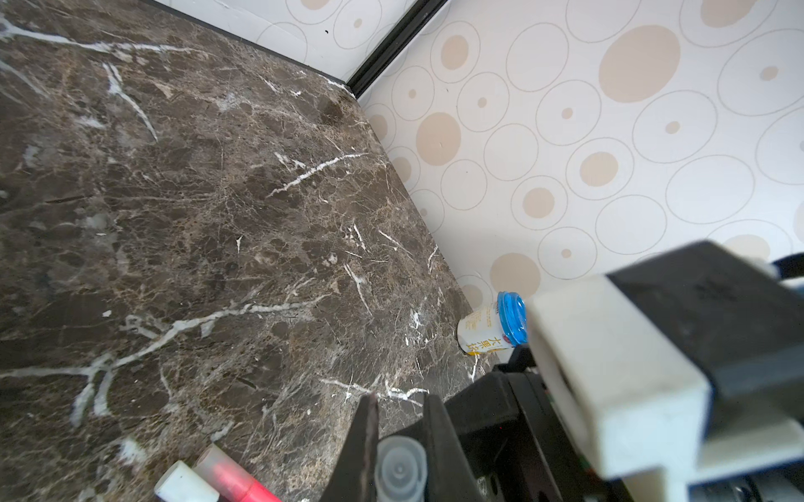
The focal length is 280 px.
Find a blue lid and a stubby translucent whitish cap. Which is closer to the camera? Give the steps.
Blue lid: pixel (509, 300), depth ≈ 46.9 cm
Stubby translucent whitish cap: pixel (400, 471), depth ≈ 6.4 cm
Depths: 6.4 < 46.9
Closer: stubby translucent whitish cap
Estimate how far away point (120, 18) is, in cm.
26.5
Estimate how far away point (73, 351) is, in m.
0.157
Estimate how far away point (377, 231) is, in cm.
44.9
